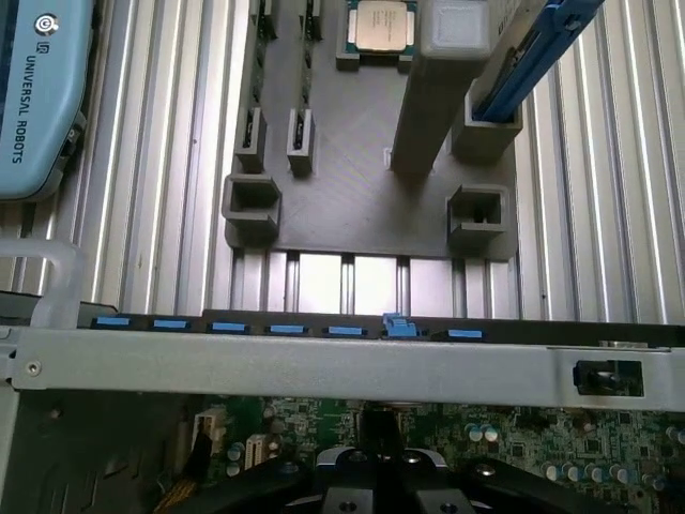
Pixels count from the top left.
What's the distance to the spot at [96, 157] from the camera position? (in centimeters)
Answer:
about 32.1 cm
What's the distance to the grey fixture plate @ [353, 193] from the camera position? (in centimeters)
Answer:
about 30.8 cm
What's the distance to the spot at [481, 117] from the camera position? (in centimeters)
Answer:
about 27.8 cm
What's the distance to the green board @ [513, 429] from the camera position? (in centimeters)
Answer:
about 25.9 cm
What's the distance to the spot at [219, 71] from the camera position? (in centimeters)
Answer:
about 33.6 cm
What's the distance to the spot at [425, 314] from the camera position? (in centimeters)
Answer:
about 29.5 cm
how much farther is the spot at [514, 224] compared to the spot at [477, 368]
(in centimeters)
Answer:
about 18.7 cm
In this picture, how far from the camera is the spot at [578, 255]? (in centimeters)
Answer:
about 30.3 cm
